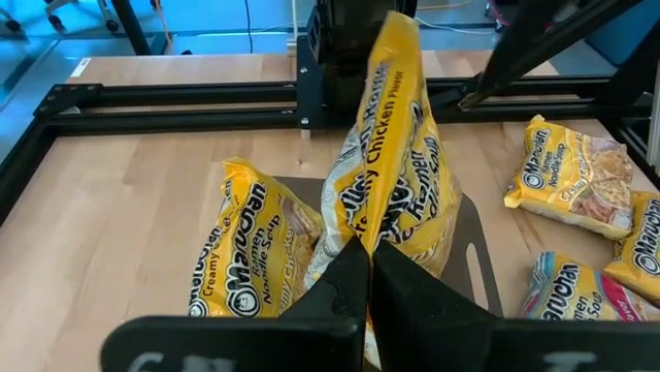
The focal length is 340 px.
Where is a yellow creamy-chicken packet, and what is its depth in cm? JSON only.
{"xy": [390, 200], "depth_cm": 10.8}
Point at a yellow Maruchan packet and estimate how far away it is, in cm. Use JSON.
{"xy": [571, 181], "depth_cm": 34.6}
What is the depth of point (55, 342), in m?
0.269
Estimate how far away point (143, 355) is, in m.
0.036
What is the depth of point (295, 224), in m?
0.272
